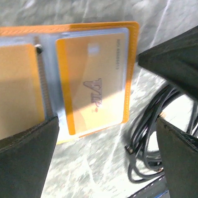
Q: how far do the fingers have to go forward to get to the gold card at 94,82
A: Approx. 1.0 inches.
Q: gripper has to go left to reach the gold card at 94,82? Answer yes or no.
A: Yes.
